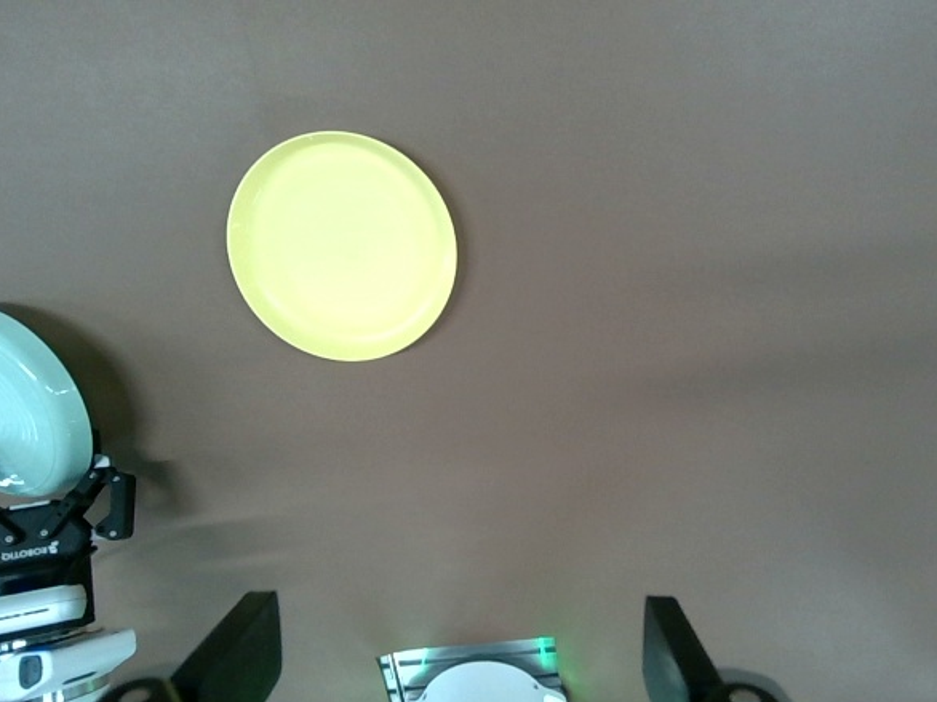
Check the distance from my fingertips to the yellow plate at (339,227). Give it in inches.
16.1 inches away.
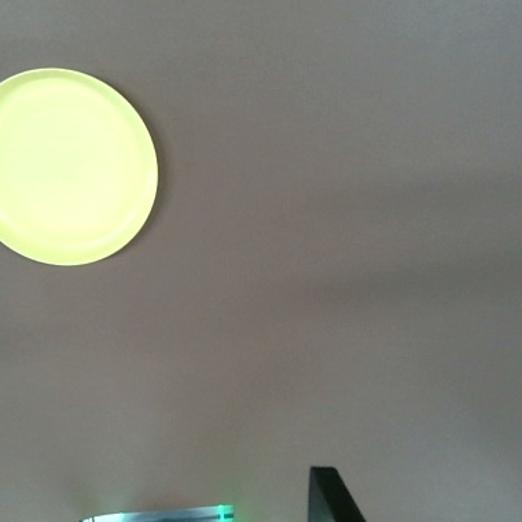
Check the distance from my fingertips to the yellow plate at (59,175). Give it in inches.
15.9 inches away.
